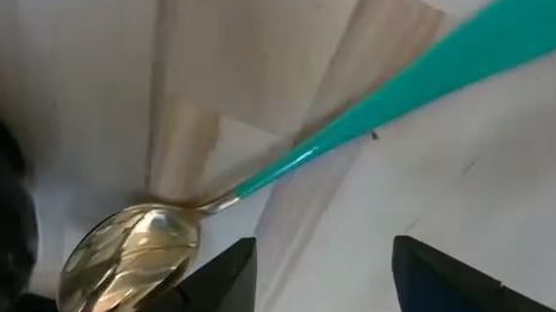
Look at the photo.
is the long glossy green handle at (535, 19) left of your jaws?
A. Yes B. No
B
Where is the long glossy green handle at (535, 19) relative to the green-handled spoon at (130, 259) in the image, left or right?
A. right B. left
A
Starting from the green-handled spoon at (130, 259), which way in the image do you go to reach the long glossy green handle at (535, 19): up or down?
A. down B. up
B
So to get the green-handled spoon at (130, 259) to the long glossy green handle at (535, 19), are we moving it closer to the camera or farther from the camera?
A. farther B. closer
B
